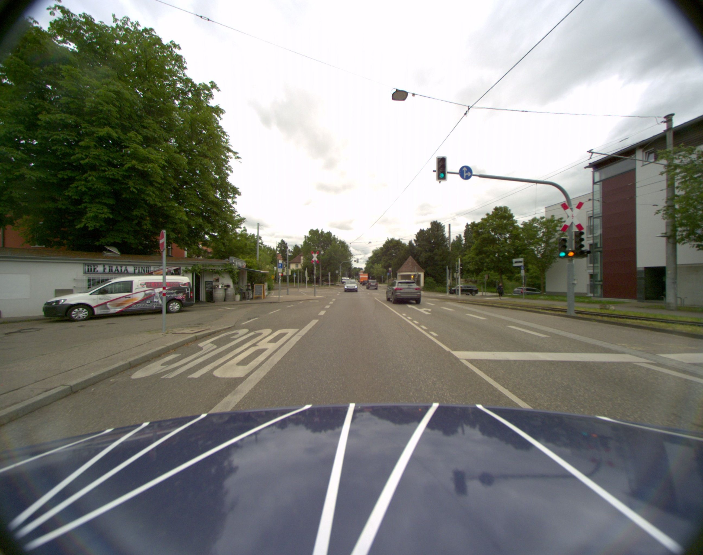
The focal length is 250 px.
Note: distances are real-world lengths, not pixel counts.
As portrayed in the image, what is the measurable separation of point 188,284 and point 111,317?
10.1 feet

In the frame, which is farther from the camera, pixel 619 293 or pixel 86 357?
pixel 619 293

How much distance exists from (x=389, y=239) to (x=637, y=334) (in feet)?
182

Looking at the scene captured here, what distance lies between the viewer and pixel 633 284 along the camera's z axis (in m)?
17.5

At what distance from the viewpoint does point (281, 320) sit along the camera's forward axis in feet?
35.2

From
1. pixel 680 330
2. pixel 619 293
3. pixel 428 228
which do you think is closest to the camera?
pixel 680 330

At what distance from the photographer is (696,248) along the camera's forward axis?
12.5 m

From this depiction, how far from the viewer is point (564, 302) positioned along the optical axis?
1990 centimetres

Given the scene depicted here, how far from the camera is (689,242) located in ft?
41.0

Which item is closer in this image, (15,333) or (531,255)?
(15,333)

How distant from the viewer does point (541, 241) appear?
24107 millimetres

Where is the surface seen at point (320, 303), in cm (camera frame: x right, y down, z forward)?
(-243, 173, 1830)

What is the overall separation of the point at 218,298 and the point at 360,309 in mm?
9735

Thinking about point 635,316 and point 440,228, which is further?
point 440,228

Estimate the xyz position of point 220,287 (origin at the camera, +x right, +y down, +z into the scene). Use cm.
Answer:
(-907, 50, 1685)

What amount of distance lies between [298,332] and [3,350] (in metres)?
7.08

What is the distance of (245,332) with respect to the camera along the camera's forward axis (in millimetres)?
8207

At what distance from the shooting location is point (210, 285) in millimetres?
16675

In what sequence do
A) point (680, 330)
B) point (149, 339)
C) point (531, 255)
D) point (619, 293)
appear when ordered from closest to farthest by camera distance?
1. point (149, 339)
2. point (680, 330)
3. point (619, 293)
4. point (531, 255)

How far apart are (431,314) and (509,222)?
22.5m

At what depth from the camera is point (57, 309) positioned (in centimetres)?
905

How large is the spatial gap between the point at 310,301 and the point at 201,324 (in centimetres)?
1088

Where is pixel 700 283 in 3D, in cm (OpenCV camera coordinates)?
(2023, 17, 1436)
